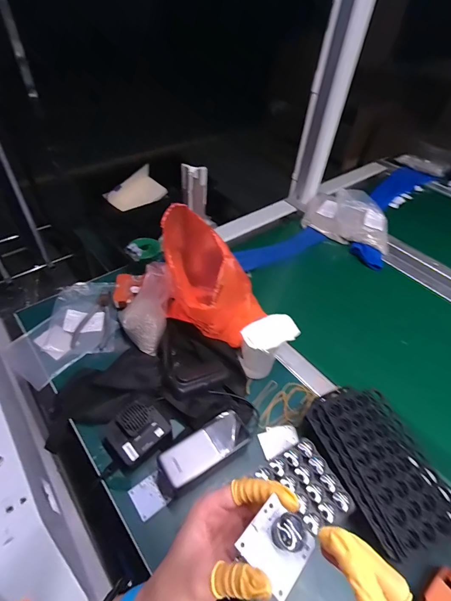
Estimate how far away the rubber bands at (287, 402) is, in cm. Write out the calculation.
Edges: (296, 382), (266, 427)
Actual size ≈ 9.3 cm
Size in pixels = √((296 - 266)² + (427 - 382)²) = 54 px
Focal length ≈ 330 px
Depth = focal length × actual size / size in pixels = 330 × 9.3 / 54 = 56.8 cm
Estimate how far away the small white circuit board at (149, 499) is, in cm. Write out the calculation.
Edges: (141, 480), (158, 512)
Actual size ≈ 5.0 cm
Size in pixels = √((158 - 141)² + (512 - 480)²) = 36 px
Depth = focal length × actual size / size in pixels = 330 × 5.0 / 36 = 45.8 cm
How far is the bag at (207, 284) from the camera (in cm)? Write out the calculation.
Edges: (161, 219), (242, 342)
Actual size ≈ 27.3 cm
Size in pixels = √((242 - 161)² + (342 - 219)²) = 147 px
Depth = focal length × actual size / size in pixels = 330 × 27.3 / 147 = 61.3 cm
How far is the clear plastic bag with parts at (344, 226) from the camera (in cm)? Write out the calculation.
Edges: (306, 207), (388, 231)
Actual size ≈ 24.1 cm
Size in pixels = √((388 - 306)² + (231 - 207)²) = 85 px
Depth = focal length × actual size / size in pixels = 330 × 24.1 / 85 = 93.6 cm
